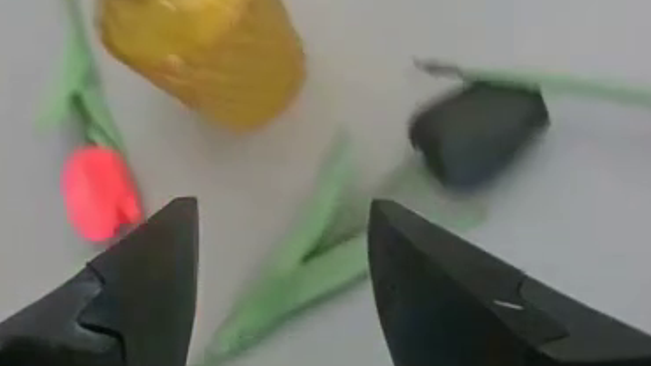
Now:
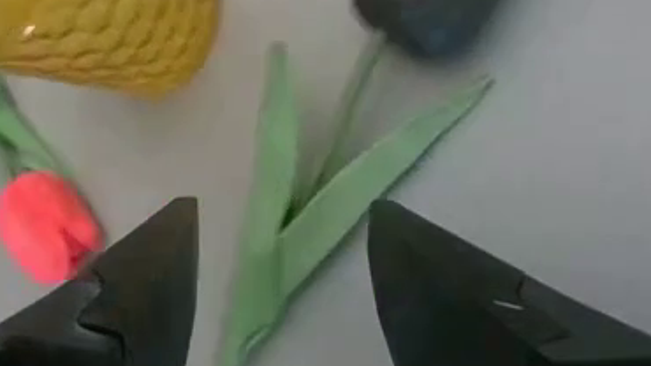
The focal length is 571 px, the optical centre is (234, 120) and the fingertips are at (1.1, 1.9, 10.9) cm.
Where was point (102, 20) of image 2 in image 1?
[227, 66]
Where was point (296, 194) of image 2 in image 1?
[322, 241]
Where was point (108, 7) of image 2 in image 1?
[234, 59]
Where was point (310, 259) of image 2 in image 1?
[318, 288]
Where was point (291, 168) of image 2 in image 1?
[323, 221]
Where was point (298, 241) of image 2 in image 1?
[314, 274]
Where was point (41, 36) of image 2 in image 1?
[182, 63]
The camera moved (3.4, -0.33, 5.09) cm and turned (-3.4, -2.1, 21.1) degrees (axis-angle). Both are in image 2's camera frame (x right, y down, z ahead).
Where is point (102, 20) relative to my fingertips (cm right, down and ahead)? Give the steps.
Match in image 1: (227, 66)
Lens distortion: small
With the camera's turn undone = (227, 66) rotated by (3.4, 2.1, -21.1) degrees = (222, 35)
Shift in x = 222 - 102 = 120 px
Pixels from centre = 222 - 234 = -12 px
Depth = (focal length * move right - pixels from centre * move ahead) / shift = (571 * 3.4 - (-12) * 5.09) / 120 = (1941.4 - (-61.08)) / 120 = 2002.48 / 120 = 16.7 cm
Right of the camera = (x - centre x) * depth / focal length = (102 - 234) * 16.7 / 571 = -3.9 cm
Down from the camera = (y - centre y) * depth / focal length = (20 - 120) * 16.7 / 571 = -2.9 cm
Offset = (right, down, depth) - fingertips = (-3.9, -2.9, 16.7) - (1.1, 1.9, 10.9) = (-5.0, -4.8, 5.8) cm
Would the fingertips close on that exact spot? no
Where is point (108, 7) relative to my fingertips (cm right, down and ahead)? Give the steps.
Match in image 1: (234, 59)
Lens distortion: small
With the camera's turn undone = (234, 59) rotated by (3.4, 2.1, -21.1) degrees = (226, 26)
Shift in x = 226 - 108 = 118 px
Pixels from centre = 226 - 234 = -8 px
Depth = (focal length * move right - pixels from centre * move ahead) / shift = (571 * 3.4 - (-8) * 5.09) / 118 = (1941.4 - (-40.72)) / 118 = 1982.12 / 118 = 16.8 cm
Right of the camera = (x - centre x) * depth / focal length = (108 - 234) * 16.8 / 571 = -3.7 cm
Down from the camera = (y - centre y) * depth / focal length = (7 - 120) * 16.8 / 571 = -3.3 cm
Offset = (right, down, depth) - fingertips = (-3.7, -3.3, 16.8) - (1.1, 1.9, 10.9) = (-4.8, -5.2, 5.9) cm
Would the fingertips close on that exact spot? no
